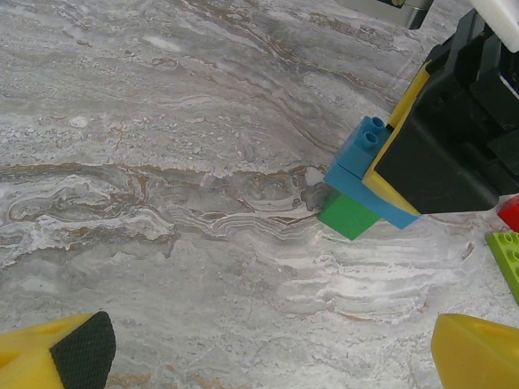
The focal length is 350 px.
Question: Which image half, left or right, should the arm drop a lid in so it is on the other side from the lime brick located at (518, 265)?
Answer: left

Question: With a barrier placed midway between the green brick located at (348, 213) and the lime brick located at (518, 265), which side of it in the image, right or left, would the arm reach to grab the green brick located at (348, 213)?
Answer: left

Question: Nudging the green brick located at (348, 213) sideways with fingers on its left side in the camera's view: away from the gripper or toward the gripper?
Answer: away from the gripper

